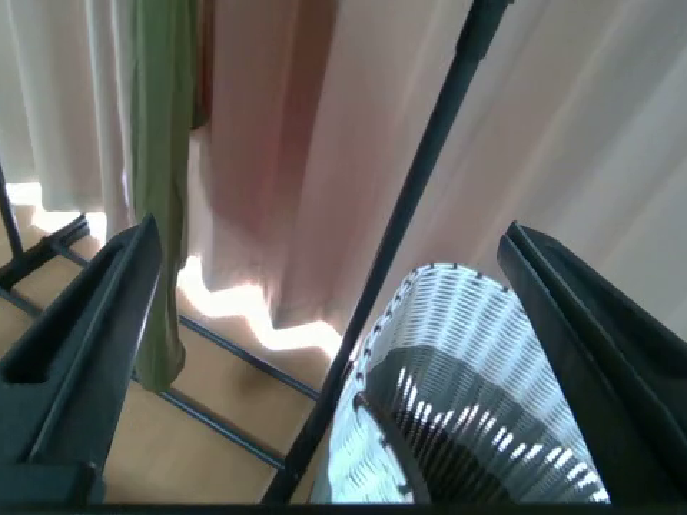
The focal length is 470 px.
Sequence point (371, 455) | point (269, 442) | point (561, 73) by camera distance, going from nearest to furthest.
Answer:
point (371, 455), point (561, 73), point (269, 442)

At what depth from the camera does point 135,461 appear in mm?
750

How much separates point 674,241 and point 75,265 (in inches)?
43.80

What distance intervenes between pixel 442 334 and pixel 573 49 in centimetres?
40.7

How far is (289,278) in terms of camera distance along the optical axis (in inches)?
37.32

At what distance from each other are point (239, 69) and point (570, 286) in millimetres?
678

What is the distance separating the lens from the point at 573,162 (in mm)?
657

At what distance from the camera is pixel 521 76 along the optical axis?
603 millimetres

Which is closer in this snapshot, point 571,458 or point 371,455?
point 371,455

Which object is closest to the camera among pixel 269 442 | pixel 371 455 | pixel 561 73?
pixel 371 455

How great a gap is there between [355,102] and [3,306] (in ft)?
2.645

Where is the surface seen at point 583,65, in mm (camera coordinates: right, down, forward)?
(282, -228, 575)

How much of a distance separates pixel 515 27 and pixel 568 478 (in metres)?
0.574

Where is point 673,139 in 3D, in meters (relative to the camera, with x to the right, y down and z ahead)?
(0.402, -0.145, 0.605)

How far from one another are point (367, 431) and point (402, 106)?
46.6 centimetres

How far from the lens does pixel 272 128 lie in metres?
0.777

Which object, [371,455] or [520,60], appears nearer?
[371,455]

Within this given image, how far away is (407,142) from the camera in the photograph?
2.321 ft

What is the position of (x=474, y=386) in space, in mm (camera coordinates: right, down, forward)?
(196, 196, 723)

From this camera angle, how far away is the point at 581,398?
4.26 inches

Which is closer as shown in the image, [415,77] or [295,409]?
[415,77]

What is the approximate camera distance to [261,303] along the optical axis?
104.1 cm

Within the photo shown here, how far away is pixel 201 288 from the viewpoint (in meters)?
1.024
